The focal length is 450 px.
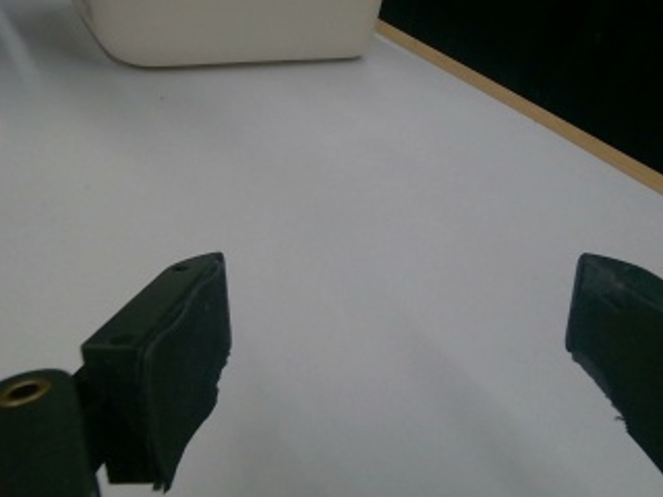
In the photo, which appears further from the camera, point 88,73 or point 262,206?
point 88,73

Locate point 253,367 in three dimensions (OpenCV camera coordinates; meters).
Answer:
(-0.029, 0.046, 0.174)

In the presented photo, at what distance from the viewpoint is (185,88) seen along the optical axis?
33.9 cm

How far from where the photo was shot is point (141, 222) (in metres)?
0.225

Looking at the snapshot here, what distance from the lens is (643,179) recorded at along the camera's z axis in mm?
401

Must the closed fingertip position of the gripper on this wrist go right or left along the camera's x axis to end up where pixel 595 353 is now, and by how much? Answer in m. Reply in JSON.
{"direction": "right", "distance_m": 0.035}

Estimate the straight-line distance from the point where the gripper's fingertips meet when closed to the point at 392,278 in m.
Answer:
0.112

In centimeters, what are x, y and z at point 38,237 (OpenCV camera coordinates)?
(-13.0, -0.5, 20.8)

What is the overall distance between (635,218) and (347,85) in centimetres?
25.1

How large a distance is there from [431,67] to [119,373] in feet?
1.561

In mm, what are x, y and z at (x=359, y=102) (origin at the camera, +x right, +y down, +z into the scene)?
(24, -121, 371)

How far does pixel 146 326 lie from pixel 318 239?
0.169 metres

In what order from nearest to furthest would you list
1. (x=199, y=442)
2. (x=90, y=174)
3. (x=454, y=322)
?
(x=199, y=442), (x=454, y=322), (x=90, y=174)

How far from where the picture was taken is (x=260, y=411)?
162 mm

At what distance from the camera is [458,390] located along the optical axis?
180mm

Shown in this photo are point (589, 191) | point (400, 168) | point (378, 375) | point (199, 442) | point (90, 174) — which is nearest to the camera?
point (199, 442)

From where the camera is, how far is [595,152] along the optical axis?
42.5cm

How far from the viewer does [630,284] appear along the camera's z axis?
2.95 inches

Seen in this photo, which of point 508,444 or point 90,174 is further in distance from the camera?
point 90,174

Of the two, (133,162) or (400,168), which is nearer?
(133,162)

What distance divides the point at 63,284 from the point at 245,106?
19.2 centimetres

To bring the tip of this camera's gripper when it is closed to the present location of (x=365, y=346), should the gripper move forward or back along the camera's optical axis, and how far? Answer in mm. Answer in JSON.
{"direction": "forward", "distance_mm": 78}

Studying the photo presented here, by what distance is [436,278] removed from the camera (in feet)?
0.745

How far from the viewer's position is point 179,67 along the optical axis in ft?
1.192

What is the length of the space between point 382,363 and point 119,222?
0.141 m

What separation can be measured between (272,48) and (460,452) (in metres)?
0.342

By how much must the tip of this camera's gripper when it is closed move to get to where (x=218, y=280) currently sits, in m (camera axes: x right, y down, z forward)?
(-0.038, 0.000, -0.020)
